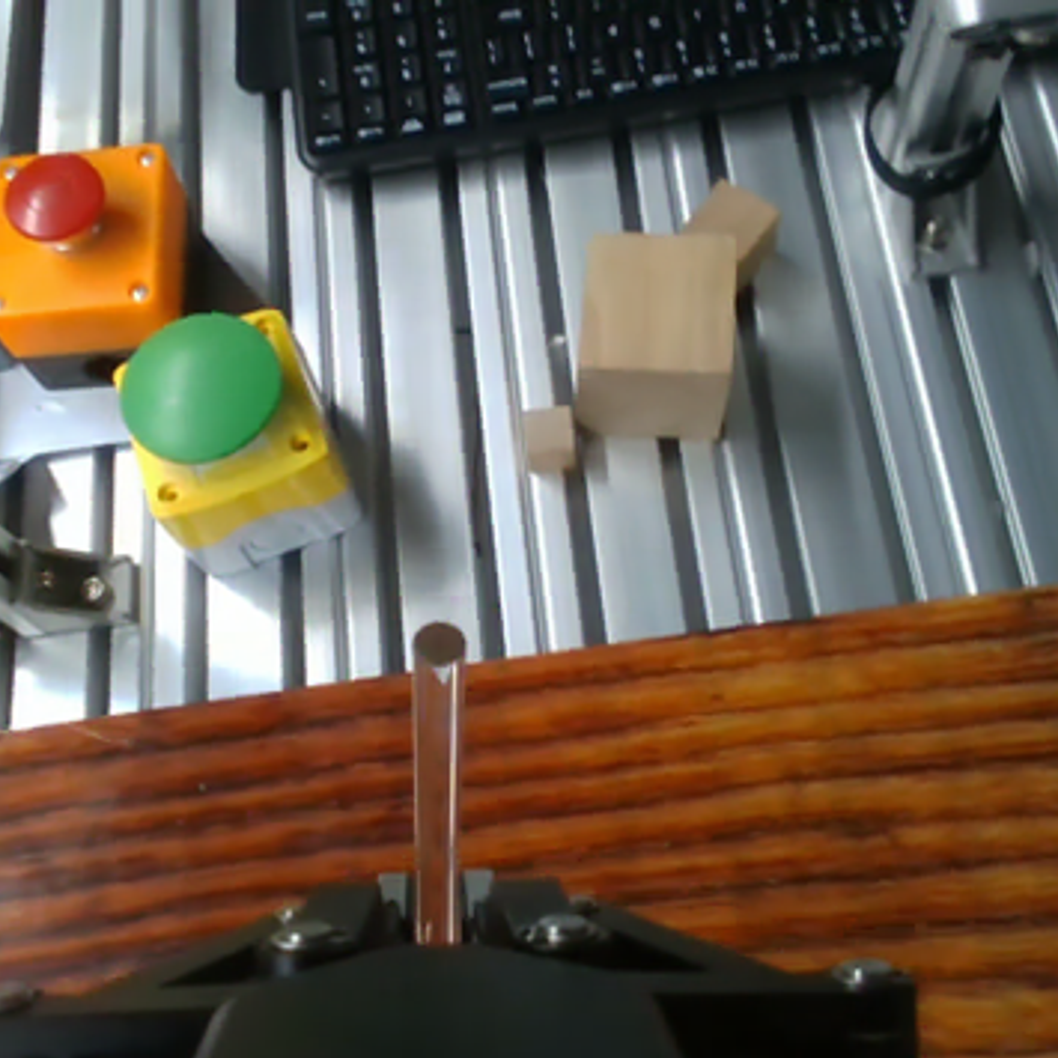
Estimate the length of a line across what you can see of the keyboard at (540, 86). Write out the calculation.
Physical size ≈ 24.5 cm
Edge pixels: (293, 86), (850, 86)
Apparent size = 850 - 293 = 557 px
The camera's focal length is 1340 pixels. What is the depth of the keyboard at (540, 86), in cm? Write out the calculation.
Distance from the camera = focal length · physical size / apparent size = 1340 · 24.5 / 557 = 58.9 cm
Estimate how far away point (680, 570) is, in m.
0.522
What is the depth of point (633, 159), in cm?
60.2
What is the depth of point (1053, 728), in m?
0.479
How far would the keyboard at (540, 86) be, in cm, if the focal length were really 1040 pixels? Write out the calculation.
Distance from the camera = focal length · physical size / apparent size = 1040 · 24.5 / 557 = 45.7 cm
